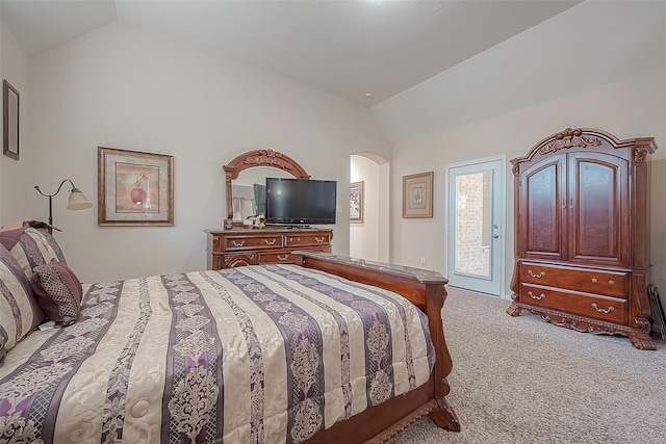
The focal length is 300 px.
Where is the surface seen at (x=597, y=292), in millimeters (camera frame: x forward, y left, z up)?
(2832, -2524, -674)

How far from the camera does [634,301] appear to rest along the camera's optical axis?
8.63ft

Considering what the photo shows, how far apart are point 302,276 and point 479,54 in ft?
11.9

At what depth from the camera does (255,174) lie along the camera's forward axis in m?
4.21

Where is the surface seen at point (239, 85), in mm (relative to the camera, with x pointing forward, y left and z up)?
(4098, 1284, 1880)

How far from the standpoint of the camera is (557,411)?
1718 millimetres

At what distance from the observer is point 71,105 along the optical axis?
121 inches

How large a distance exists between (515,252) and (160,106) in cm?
458

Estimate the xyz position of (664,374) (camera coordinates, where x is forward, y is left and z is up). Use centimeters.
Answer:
(212, -237, -109)

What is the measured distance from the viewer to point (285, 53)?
378cm

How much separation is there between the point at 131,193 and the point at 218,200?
0.95 m

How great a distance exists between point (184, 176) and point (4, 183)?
1.56 metres

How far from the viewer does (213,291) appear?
65.0 inches

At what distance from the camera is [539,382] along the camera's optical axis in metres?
2.02

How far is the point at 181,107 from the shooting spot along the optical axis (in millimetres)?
3680

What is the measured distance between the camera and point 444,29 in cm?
323

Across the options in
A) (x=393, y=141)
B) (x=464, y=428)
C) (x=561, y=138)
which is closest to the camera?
(x=464, y=428)

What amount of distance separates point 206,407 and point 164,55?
4.05m

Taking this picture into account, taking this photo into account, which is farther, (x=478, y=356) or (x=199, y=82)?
(x=199, y=82)

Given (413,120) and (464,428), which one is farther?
(413,120)

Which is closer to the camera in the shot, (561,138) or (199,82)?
(561,138)

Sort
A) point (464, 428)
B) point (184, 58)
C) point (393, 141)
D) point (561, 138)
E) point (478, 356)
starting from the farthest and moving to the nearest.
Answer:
1. point (393, 141)
2. point (184, 58)
3. point (561, 138)
4. point (478, 356)
5. point (464, 428)

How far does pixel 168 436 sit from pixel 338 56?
13.4 ft
